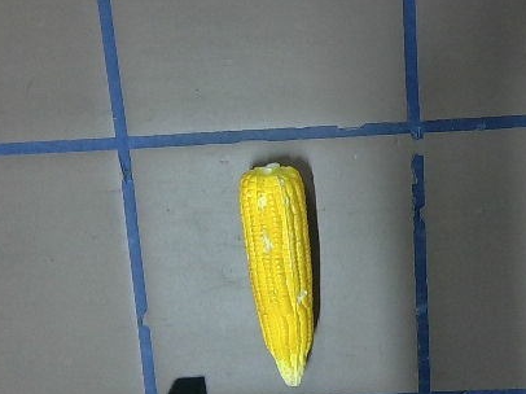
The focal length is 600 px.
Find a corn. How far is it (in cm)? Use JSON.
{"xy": [274, 206], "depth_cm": 45.0}
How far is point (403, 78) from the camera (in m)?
0.478
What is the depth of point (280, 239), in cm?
45.6
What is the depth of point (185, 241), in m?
0.506
